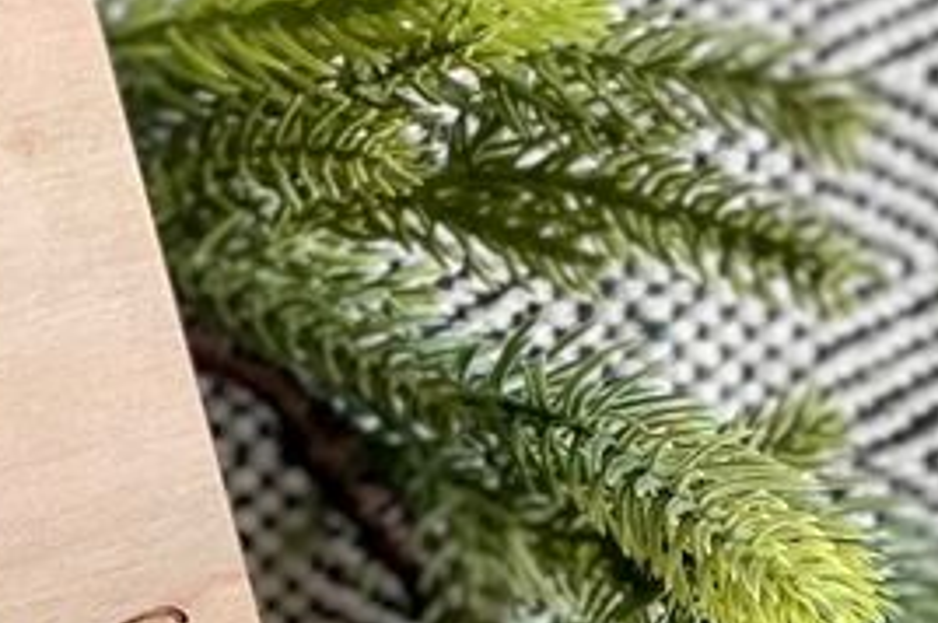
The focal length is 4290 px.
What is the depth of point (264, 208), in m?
0.49
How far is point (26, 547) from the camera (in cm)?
45.0
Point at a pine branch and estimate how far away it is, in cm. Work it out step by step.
Pixel: (561, 442)
Opposite edges: (190, 253), (876, 617)
Size in the image = sqrt((876 - 190)^2 + (617 - 253)^2) = 777 px
Physical size ≈ 8.5 cm
Depth = focal length * physical size / size in the image = 4290 * 8.5 / 777 = 46.9 cm
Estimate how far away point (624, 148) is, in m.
0.48
